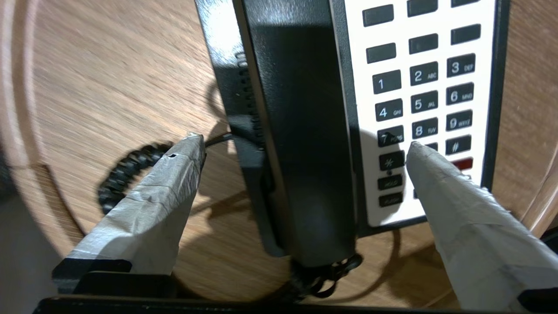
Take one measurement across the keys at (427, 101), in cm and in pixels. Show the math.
True span ~ 1.6 cm
Endpoints: (411, 105), (437, 99)
Span in pixels = sqrt((437 - 411)**2 + (105 - 99)**2) = 27 px
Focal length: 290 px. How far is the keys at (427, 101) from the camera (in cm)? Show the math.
Distance from the camera = focal length * true span / span in pixels = 290 * 1.6 / 27 = 17.2 cm
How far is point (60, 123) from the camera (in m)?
0.189
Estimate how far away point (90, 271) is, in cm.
7.5
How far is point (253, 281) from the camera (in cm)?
24.2
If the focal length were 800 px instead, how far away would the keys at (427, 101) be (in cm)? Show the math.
Distance from the camera = focal length * true span / span in pixels = 800 * 1.6 / 27 = 47.4 cm
